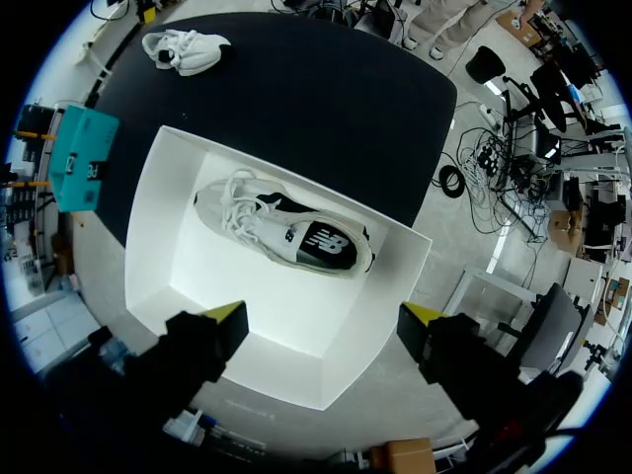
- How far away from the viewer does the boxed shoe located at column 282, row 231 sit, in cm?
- About 24.6cm.
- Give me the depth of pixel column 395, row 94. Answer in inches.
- About 12.5in.
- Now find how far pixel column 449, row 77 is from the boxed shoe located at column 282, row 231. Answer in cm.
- About 166.3cm.
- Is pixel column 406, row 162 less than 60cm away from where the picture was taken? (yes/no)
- Yes.
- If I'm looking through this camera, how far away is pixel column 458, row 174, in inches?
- About 41.5in.
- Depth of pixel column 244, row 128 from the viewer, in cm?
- About 32.9cm.
